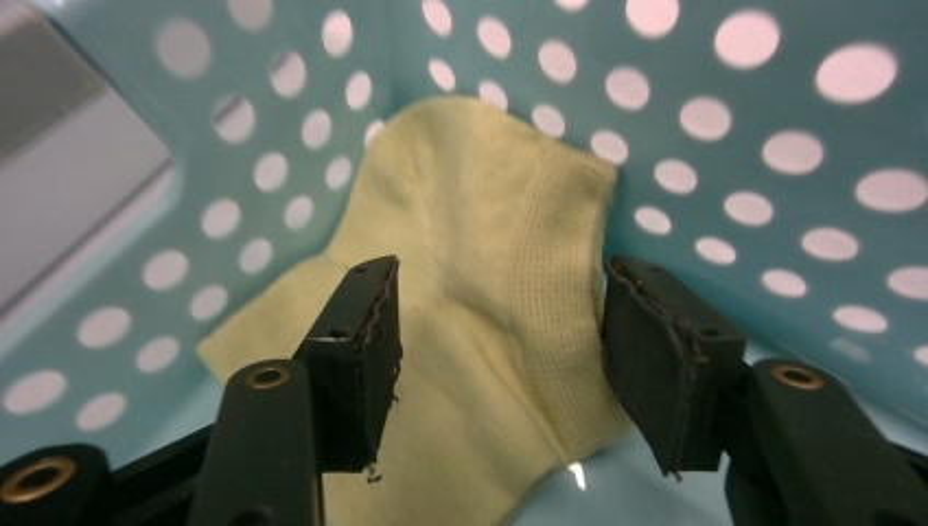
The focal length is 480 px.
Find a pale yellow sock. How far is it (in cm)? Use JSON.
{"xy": [478, 198], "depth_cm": 10.8}
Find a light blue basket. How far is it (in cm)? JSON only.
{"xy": [751, 101], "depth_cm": 7.7}
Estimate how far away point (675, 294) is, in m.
0.079
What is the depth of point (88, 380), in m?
0.093
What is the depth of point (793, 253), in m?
0.093
